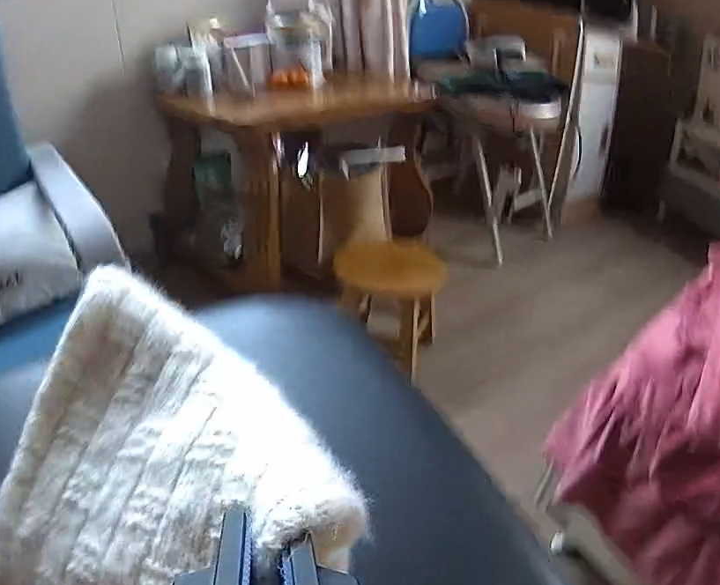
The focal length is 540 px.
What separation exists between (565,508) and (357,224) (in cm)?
78.5

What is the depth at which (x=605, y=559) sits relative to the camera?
25.38 inches

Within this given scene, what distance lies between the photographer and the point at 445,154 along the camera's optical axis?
164.6 centimetres

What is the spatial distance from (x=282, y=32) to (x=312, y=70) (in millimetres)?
123

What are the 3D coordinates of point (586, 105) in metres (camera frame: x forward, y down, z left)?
(1.742, -0.687, -0.825)

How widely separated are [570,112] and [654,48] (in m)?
0.683

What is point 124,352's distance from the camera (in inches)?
5.52

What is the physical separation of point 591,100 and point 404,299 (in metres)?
1.234

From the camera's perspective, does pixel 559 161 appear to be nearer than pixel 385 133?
No

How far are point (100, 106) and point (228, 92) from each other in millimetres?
364

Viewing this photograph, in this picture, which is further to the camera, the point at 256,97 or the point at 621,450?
the point at 256,97

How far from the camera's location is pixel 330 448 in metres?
0.370

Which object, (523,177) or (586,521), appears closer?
(586,521)

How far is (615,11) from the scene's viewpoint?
1.786 meters

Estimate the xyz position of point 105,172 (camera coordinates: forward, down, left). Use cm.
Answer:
(133.6, -35.1, 67.2)

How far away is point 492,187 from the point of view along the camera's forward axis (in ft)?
5.401

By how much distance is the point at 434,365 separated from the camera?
48.64 inches

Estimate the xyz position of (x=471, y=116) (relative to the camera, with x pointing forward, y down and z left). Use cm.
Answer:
(145.9, -50.0, -32.7)

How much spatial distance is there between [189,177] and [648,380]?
125.0cm

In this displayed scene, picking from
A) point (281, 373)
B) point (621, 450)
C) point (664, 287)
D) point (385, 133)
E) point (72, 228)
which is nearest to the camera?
point (281, 373)

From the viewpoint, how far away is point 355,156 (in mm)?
1160

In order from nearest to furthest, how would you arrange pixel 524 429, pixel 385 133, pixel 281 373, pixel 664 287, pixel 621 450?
pixel 281 373, pixel 621 450, pixel 524 429, pixel 385 133, pixel 664 287

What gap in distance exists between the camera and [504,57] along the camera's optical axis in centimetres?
151.2
